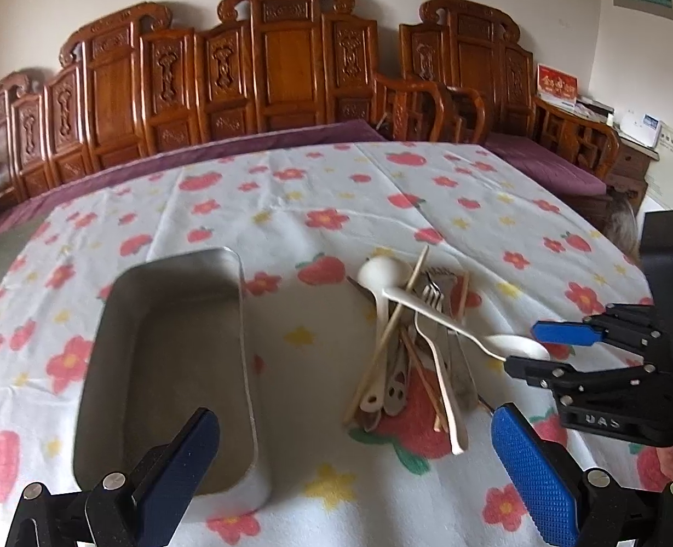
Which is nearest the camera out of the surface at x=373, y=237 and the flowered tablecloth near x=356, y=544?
flowered tablecloth near x=356, y=544

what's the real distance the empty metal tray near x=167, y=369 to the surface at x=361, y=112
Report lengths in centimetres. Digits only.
124.5

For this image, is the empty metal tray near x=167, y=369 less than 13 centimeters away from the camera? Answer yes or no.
No.

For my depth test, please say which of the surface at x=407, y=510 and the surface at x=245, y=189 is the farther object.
surface at x=245, y=189

